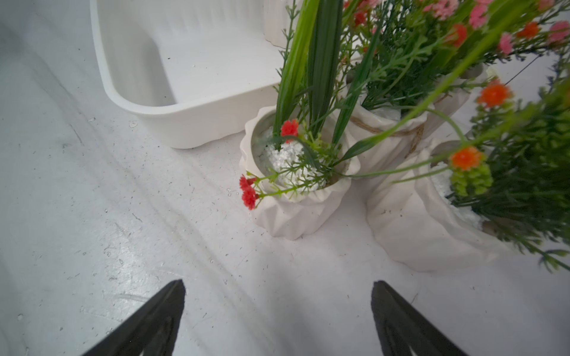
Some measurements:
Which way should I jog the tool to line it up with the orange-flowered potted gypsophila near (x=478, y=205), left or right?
right
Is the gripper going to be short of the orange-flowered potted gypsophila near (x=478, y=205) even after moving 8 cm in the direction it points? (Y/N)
N
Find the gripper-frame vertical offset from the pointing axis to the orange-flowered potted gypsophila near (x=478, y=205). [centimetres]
1.8 cm up
